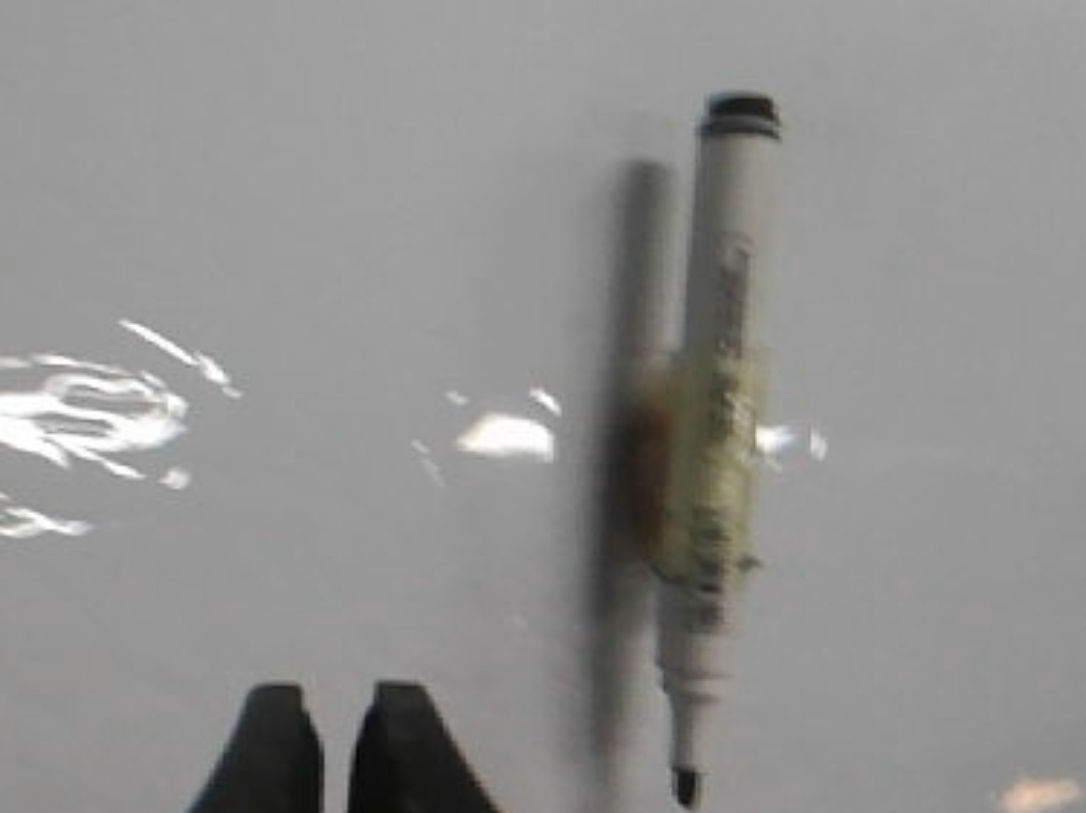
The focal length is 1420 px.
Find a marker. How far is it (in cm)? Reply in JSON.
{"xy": [719, 374], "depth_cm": 26.4}
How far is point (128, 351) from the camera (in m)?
0.231
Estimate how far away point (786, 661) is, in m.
0.293
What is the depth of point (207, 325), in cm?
23.7
